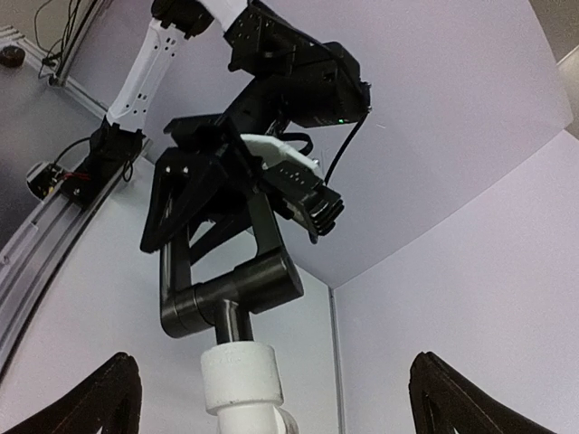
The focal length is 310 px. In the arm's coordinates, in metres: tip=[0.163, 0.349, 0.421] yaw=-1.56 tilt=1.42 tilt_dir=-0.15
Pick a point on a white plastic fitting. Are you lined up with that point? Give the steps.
White plastic fitting: at (244, 395)
Going straight down, the gripper lands at: (216, 397)
Gap right in the image ~ 0.009 m
Gap up in the image ~ 0.002 m
Image right, in the arm's axes = (cos(yaw), sin(yaw)) = (cos(-1.56), sin(-1.56)) = (0.011, -1.000)
Image up, in the arm's axes = (-sin(yaw), cos(yaw)) = (1.000, 0.011)
Move = gap right * image right + gap up * image up = 0.009 * (0.011, -1.000) + 0.002 * (1.000, 0.011) = (0.002, -0.009) m
Target = tip + move = (0.163, 0.349) + (0.002, -0.009) = (0.165, 0.340) m
Distance to move = sqrt(0.002**2 + (-0.009)**2) = 0.009 m
Lined up (within 0.02 m)? 0.009 < 0.02, so yes
